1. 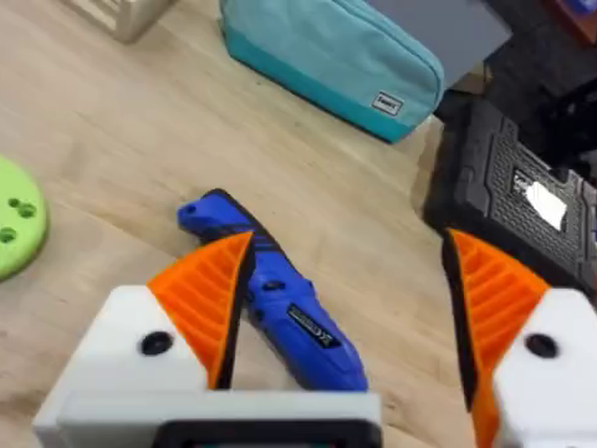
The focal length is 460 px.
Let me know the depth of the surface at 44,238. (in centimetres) 32.7cm
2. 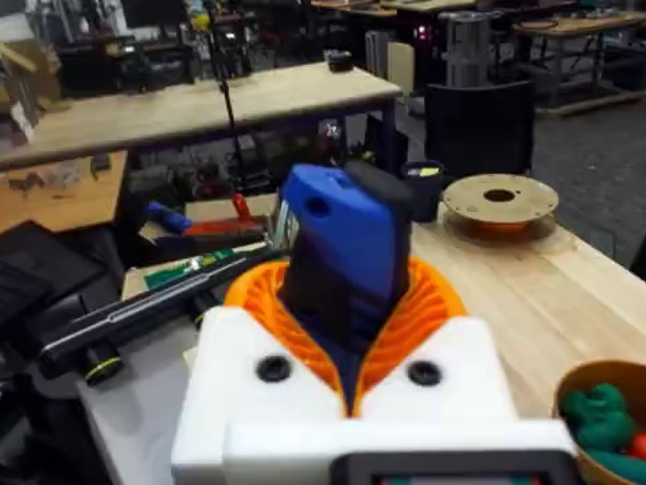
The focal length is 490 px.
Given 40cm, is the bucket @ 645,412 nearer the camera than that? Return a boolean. False
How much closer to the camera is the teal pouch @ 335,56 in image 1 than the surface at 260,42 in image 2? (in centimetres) 424.9cm
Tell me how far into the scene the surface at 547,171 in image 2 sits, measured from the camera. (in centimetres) 283.4cm
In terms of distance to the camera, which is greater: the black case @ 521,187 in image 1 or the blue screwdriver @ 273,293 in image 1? The black case
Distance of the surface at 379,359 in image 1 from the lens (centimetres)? 41.4cm
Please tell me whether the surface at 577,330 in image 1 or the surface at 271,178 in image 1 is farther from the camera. The surface at 271,178 in image 1
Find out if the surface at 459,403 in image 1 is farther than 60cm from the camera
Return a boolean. False
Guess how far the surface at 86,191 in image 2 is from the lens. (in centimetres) 146.1cm
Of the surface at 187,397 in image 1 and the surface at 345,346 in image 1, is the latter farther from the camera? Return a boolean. True
